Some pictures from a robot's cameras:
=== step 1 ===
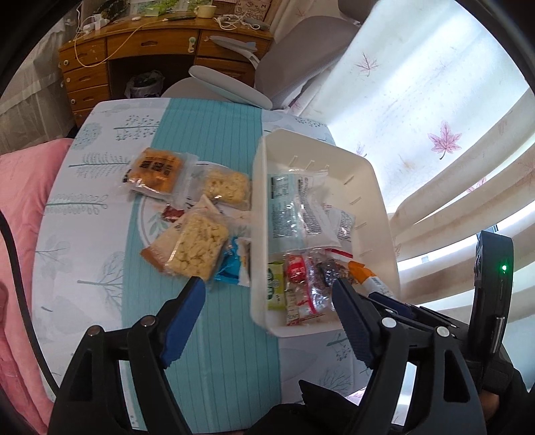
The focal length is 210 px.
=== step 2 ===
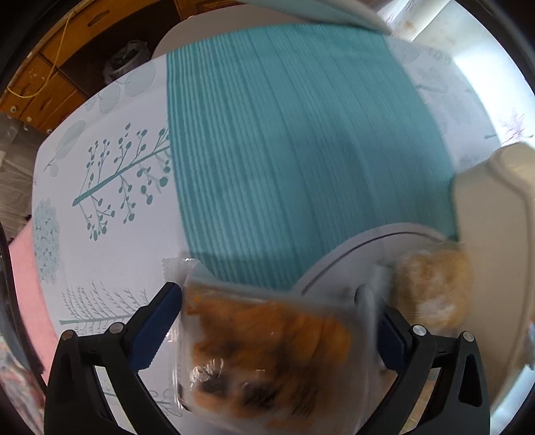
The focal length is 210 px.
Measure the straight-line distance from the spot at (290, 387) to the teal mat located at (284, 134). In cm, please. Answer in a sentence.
The vector from the spot at (290, 387) to the teal mat located at (284, 134) has a length of 13.5 centimetres.
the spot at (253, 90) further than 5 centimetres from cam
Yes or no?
Yes
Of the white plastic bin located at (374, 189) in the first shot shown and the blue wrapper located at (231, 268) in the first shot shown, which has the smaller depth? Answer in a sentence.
Between the white plastic bin located at (374, 189) in the first shot shown and the blue wrapper located at (231, 268) in the first shot shown, the one closer to the camera is the blue wrapper.
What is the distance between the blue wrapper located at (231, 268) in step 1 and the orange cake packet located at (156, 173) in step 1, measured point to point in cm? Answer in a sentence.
The Euclidean distance from the blue wrapper located at (231, 268) in step 1 to the orange cake packet located at (156, 173) in step 1 measures 17.7 centimetres.
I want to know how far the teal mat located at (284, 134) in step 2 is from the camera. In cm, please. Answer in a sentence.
From where the picture was taken, the teal mat located at (284, 134) in step 2 is about 11.1 centimetres away.
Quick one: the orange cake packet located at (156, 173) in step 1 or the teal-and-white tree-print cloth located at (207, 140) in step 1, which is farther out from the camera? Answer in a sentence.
Between the teal-and-white tree-print cloth located at (207, 140) in step 1 and the orange cake packet located at (156, 173) in step 1, the more distant from the lens is the teal-and-white tree-print cloth.
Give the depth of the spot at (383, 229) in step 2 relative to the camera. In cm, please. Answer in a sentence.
The camera's distance to the spot at (383, 229) in step 2 comes out to 11.0 centimetres.
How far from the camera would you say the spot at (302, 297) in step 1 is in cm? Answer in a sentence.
In camera coordinates, the spot at (302, 297) in step 1 has a depth of 28.1 centimetres.
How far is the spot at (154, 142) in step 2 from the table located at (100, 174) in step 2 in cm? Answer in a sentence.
The distance from the spot at (154, 142) in step 2 to the table located at (100, 174) in step 2 is 5.1 centimetres.
